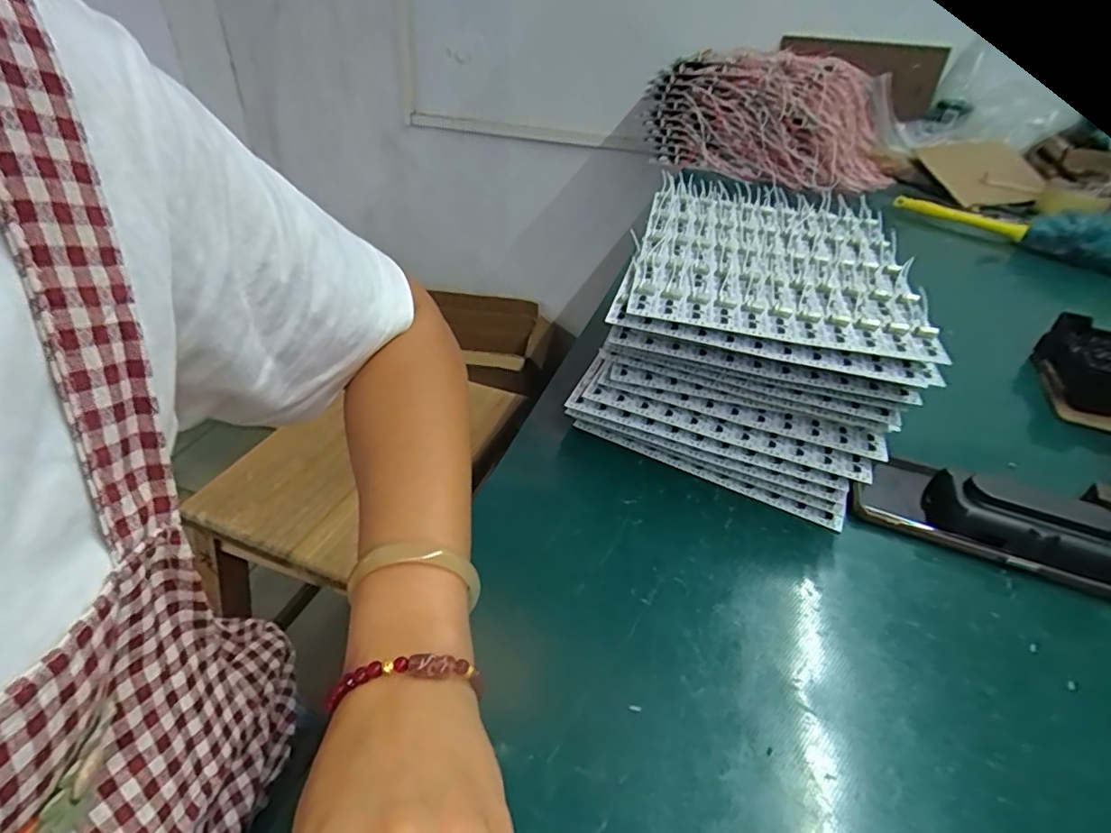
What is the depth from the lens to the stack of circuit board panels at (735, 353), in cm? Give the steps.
Edges: (629, 258), (945, 386)
Physical size across the view ≈ 28.5 cm
Apparent size = sqrt((945 - 629)^2 + (386 - 258)^2) = 341 px
Focal length ≈ 570 px
Distance = focal length * physical size / apparent size = 570 * 28.5 / 341 = 47.6 cm
